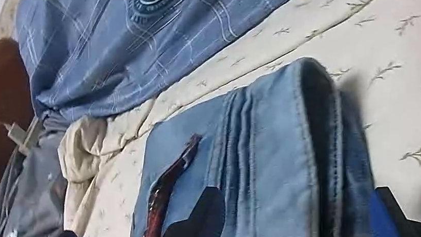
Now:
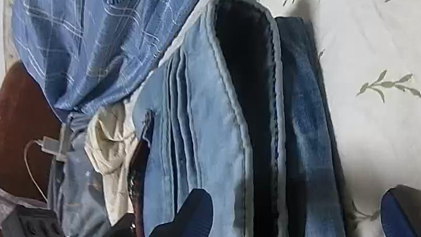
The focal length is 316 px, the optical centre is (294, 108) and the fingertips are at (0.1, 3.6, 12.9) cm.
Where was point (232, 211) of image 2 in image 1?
[295, 233]
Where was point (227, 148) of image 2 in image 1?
[293, 183]
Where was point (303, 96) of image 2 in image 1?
[356, 154]
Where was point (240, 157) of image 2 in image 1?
[307, 192]
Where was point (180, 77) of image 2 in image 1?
[246, 115]
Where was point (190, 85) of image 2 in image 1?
[256, 125]
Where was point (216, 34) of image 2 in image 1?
[301, 89]
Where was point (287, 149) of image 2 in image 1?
[343, 190]
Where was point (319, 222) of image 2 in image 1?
out of view
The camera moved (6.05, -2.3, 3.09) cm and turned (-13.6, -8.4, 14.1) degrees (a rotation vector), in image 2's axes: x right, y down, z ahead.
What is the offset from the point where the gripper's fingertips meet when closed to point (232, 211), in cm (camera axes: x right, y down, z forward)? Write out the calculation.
In image 1: (295, 233)
Lens distortion: small
With the camera's turn undone = (295, 233) rotated by (13.6, 8.4, -14.1) degrees = (360, 145)
Shift in x = 360 − 232 = 128 px
Pixels from centre = 360 − 294 = 66 px
Depth = (focal length × move right − pixels from centre × move ahead) / shift = (316 × 6.05 − 66 × 3.09) / 128 = (1911.8 − 203.94) / 128 = 1707.86 / 128 = 13.3 cm
Right of the camera ≈ -2.8 cm
Down from the camera ≈ 4.6 cm
From the fingertips = (right, down, depth) − fingertips = (-2.8, 4.6, 13.3) − (0.1, 3.6, 12.9) = (-2.9, 1.0, 0.4) cm
If I closed now, would that point be between the fingertips? maybe
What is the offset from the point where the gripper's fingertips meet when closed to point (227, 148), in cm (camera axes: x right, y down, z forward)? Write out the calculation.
In image 1: (293, 183)
Lens distortion: small
With the camera's turn undone = (293, 183) rotated by (13.6, 8.4, -14.1) degrees = (348, 100)
Shift in x = 348 − 227 = 121 px
Pixels from centre = 348 − 294 = 54 px
Depth = (focal length × move right − pixels from centre × move ahead) / shift = (316 × 6.05 − 54 × 3.09) / 121 = (1911.8 − 166.86) / 121 = 1744.94 / 121 = 14.4 cm
Right of the camera = (x − centre x) × depth / focal length = (227 − 294) × 14.4 / 316 = -3.1 cm
Down from the camera = (y − centre y) × depth / focal length = (148 − 108) × 14.4 / 316 = 1.8 cm
From the fingertips = (right, down, depth) − fingertips = (-3.1, 1.8, 14.4) − (0.1, 3.6, 12.9) = (-3.2, -1.8, 1.5) cm
If I closed now, would that point be between the fingertips? no
